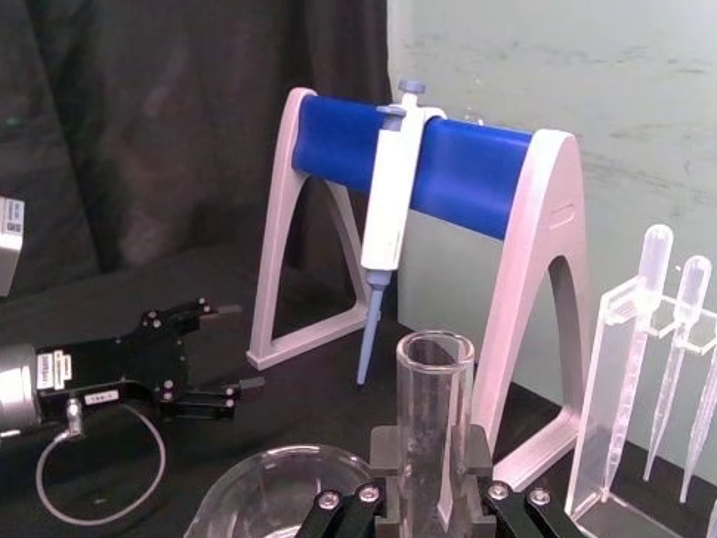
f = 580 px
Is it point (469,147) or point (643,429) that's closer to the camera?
point (469,147)
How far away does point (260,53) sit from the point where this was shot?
84.1 cm
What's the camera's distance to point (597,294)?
80.6 cm
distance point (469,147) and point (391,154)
5.5 cm
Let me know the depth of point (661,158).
67.6 cm
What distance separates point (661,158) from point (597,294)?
21.4 cm
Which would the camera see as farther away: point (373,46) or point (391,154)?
point (373,46)
